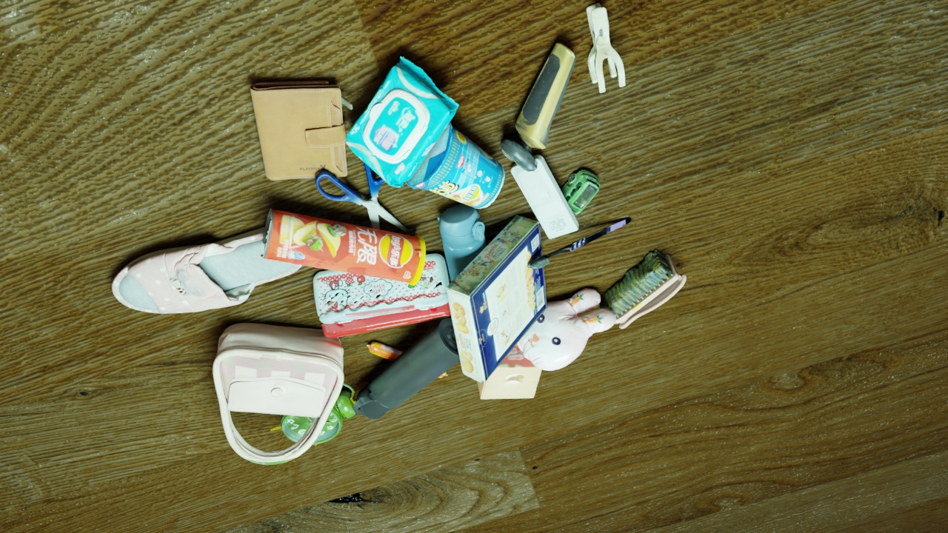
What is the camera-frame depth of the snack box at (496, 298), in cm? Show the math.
Edges: (524, 217), (477, 381)
Physical size across the line of sight ≈ 25.2 cm
Apparent size = √((524 − 477)² + (381 − 217)²) = 171 px
Focal length ≈ 680 px
Distance from the camera = focal length × physical size / apparent size = 680 × 25.2 / 171 = 100.2 cm
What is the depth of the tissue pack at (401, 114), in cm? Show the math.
Edges: (430, 77), (367, 165)
Physical size across the line of sight ≈ 13.2 cm
Apparent size = √((430 − 367)² + (165 − 77)²) = 108 px
Distance from the camera = focal length × physical size / apparent size = 680 × 13.2 / 108 = 83.1 cm
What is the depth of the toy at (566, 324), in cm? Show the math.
Edges: (528, 360), (600, 294)
Physical size across the line of sight ≈ 15.7 cm
Apparent size = √((600 − 528)² + (360 − 294)²) = 98 px
Distance from the camera = focal length × physical size / apparent size = 680 × 15.7 / 98 = 108.9 cm
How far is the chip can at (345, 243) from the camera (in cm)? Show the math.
Edges: (266, 232), (424, 261)
Physical size across the line of sight ≈ 22.1 cm
Apparent size = √((424 − 266)² + (261 − 232)²) = 161 px
Distance from the camera = focal length × physical size / apparent size = 680 × 22.1 / 161 = 93.3 cm
